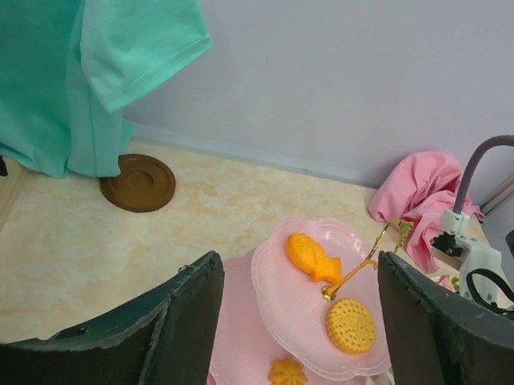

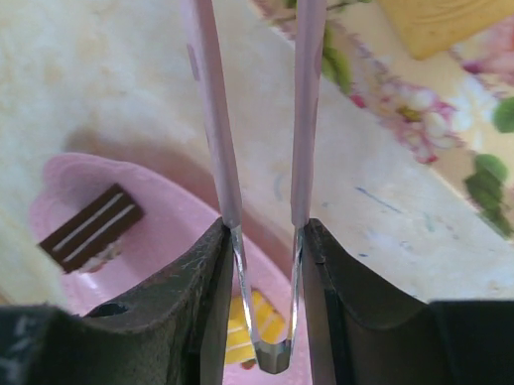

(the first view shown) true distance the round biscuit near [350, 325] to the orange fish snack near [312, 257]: 6.7 centimeters.
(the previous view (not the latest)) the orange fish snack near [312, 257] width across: 3.0 centimeters.
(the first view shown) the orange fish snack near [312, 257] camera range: 34.2 centimeters.
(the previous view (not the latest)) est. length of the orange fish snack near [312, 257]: 6.1 centimeters.
